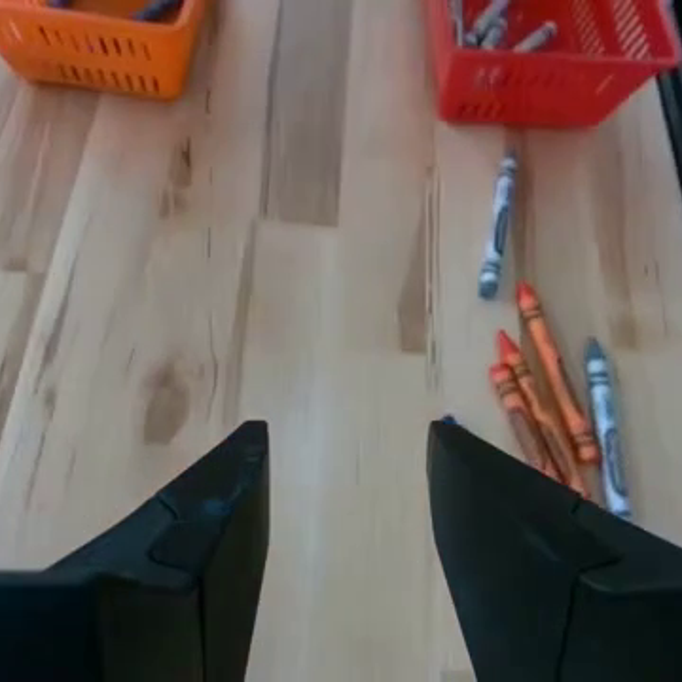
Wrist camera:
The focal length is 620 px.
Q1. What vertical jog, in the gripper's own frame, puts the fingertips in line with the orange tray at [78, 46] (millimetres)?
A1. up by 91

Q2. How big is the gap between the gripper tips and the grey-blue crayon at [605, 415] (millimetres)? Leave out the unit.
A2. 195

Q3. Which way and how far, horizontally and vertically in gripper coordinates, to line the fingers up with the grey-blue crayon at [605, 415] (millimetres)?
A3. right by 121 and down by 62

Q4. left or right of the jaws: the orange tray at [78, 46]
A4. left

